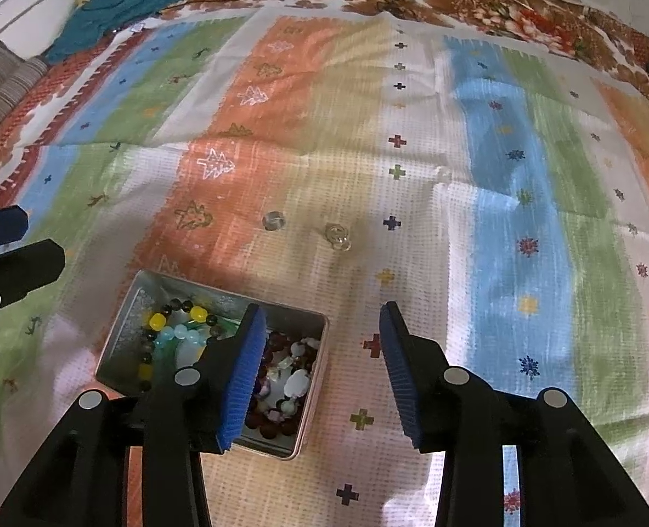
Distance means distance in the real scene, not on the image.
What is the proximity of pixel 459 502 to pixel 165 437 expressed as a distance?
0.192 ft

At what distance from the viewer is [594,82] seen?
44.0 cm

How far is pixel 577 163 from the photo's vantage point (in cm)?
33.9

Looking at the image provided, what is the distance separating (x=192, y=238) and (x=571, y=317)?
14.46 inches

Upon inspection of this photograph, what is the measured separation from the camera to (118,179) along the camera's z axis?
334mm

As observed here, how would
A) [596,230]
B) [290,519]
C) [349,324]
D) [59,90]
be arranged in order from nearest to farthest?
[290,519]
[349,324]
[596,230]
[59,90]

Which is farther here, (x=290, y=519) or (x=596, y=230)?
(x=596, y=230)

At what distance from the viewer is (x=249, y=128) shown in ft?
1.23

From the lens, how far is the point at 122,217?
1.011ft

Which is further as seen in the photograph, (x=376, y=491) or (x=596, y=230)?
(x=596, y=230)

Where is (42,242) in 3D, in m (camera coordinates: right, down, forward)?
(-0.111, -0.005, 0.098)

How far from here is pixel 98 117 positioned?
15.69 inches

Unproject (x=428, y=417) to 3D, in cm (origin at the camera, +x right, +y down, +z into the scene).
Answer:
(2.5, 3.7, 7.3)

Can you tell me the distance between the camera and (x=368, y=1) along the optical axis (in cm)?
54.8

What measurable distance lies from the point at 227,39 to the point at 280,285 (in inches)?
18.43

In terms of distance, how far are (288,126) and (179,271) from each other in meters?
0.21

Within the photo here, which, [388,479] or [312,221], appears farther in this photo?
[312,221]

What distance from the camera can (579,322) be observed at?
25.0 centimetres

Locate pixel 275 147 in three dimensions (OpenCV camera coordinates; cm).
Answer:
(-5.2, -12.2, 34.2)

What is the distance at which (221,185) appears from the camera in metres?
0.33

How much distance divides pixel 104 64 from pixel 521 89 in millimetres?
774

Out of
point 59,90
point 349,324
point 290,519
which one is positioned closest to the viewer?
point 290,519

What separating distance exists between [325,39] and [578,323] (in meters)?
0.53
